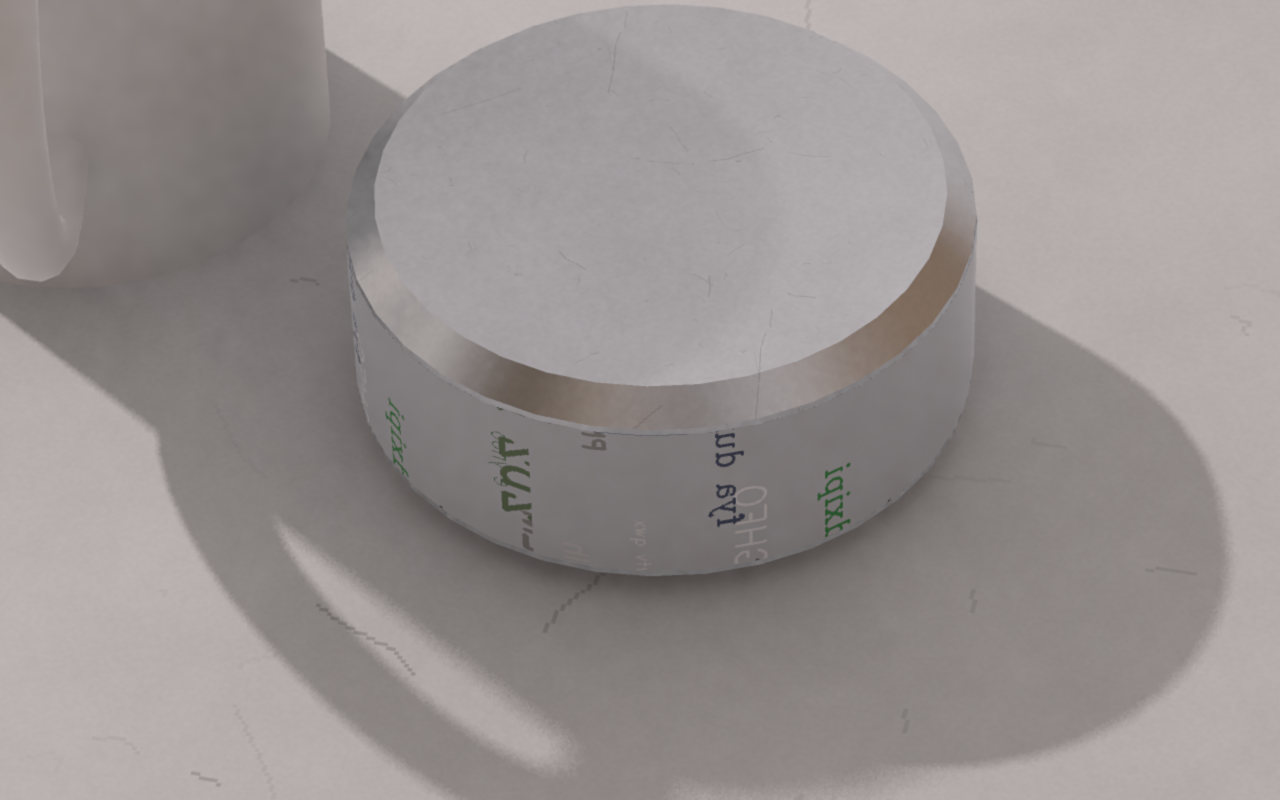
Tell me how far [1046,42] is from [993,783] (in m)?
0.15

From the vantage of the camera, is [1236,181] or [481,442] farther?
[1236,181]

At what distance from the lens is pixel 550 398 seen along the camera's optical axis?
28.70 inches

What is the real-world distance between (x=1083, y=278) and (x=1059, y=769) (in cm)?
9.4

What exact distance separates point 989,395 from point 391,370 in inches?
3.38

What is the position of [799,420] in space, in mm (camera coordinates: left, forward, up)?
(-21, 731, -3)

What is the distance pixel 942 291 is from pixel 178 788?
0.393 ft

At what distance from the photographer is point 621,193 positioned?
75.4 cm

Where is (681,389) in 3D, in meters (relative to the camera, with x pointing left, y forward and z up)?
(-0.005, 0.727, 0.001)

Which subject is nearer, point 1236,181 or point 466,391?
point 466,391

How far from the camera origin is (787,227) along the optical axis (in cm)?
74.8

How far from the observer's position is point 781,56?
2.539 ft

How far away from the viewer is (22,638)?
746mm

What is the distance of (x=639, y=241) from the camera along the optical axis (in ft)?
2.45

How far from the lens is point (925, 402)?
0.75 m

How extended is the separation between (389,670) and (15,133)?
86 mm

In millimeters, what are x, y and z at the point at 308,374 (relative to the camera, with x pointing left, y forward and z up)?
(46, 781, 4)

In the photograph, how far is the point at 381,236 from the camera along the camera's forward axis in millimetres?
749

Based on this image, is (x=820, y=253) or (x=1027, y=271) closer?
(x=820, y=253)

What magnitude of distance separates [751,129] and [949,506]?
0.189 ft

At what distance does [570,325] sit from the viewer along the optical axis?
2.414 feet
